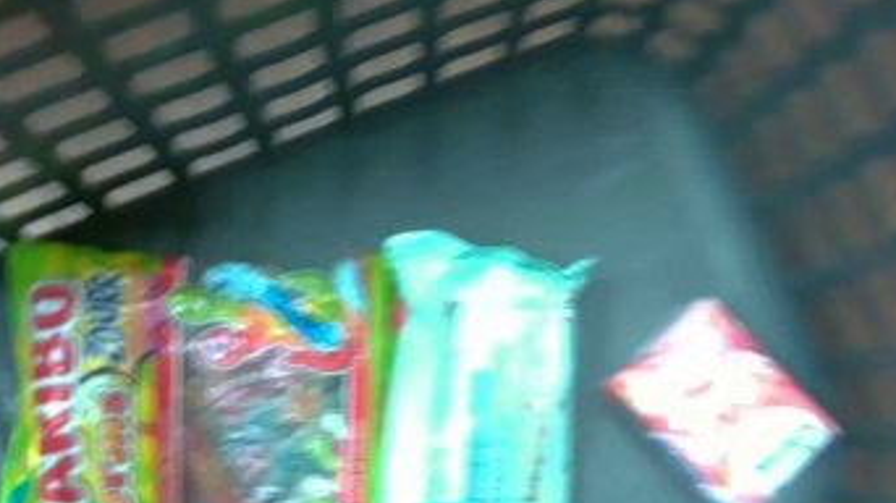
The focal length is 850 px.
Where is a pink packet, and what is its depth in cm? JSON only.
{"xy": [716, 399], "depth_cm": 33.3}
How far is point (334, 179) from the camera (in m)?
0.36
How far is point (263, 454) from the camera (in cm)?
32.6
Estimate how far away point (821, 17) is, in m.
0.27
